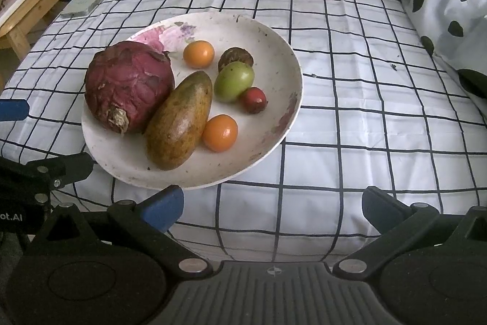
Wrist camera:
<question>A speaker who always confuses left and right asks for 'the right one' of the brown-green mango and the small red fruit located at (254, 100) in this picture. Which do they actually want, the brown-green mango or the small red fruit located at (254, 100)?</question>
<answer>The brown-green mango.</answer>
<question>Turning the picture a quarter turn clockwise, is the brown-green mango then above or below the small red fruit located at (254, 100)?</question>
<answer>Above.</answer>
